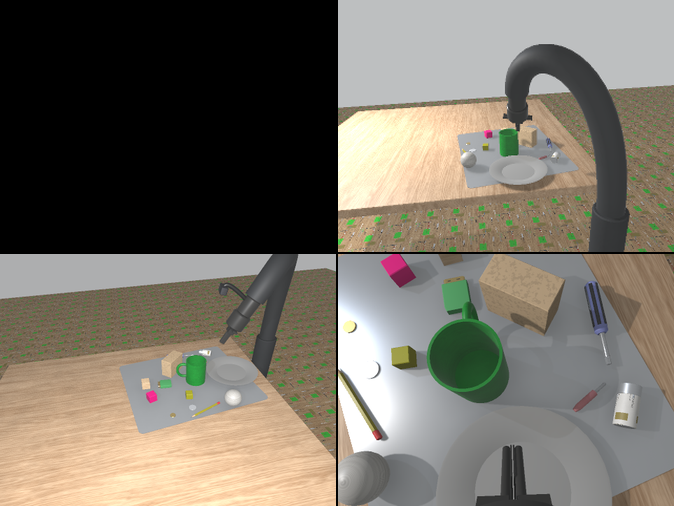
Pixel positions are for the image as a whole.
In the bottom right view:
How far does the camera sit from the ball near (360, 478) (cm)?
25.3 cm
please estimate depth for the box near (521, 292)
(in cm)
26.5 cm
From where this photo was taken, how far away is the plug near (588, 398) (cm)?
29.4 cm
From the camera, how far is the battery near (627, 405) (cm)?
27.2 cm
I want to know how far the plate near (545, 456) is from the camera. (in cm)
28.9 cm
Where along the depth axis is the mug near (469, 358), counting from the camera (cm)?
32.3 cm
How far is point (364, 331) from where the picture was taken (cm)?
34.9 cm
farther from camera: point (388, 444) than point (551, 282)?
Yes
